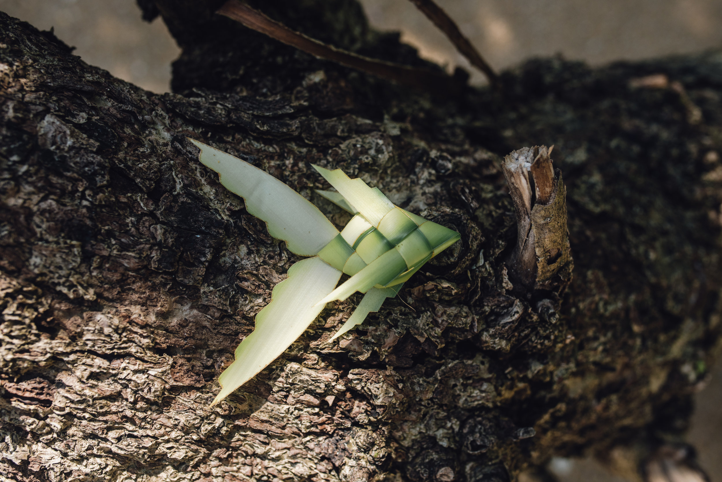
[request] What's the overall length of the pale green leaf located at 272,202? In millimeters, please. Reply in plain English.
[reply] The longest side of the pale green leaf located at 272,202 is approximately 87 millimeters.
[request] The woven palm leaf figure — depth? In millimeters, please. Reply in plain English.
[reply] The woven palm leaf figure is at a depth of 240 millimeters.
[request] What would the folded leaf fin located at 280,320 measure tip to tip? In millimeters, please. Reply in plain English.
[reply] The longest measurement of the folded leaf fin located at 280,320 is around 86 millimeters.
